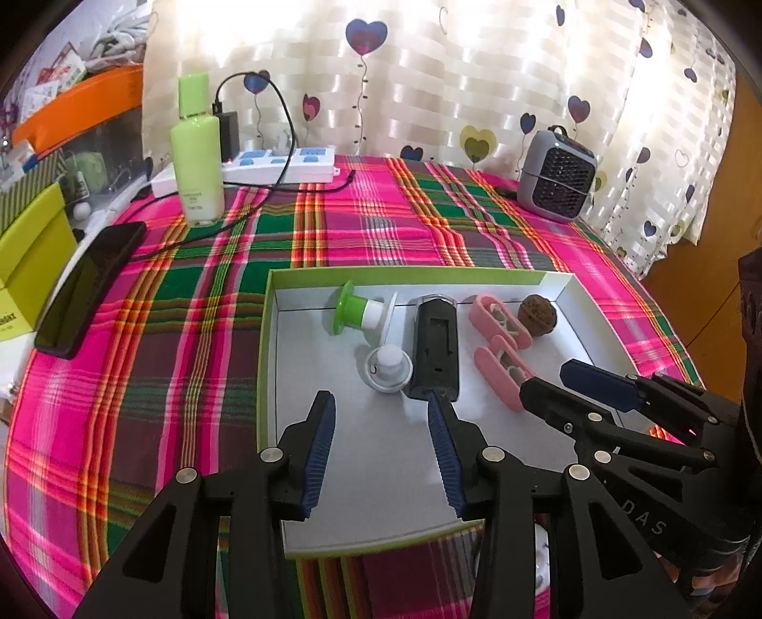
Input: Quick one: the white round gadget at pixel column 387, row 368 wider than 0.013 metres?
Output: yes
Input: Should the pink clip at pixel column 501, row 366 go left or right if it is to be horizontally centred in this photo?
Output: left
